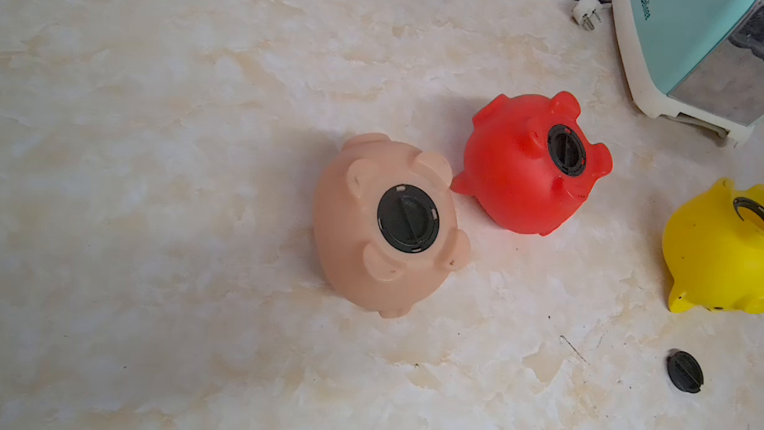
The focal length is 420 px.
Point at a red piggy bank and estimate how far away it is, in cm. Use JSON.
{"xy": [533, 164], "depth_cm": 32.9}
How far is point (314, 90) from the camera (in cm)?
40.8
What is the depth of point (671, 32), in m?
0.516
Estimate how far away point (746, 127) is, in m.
0.562
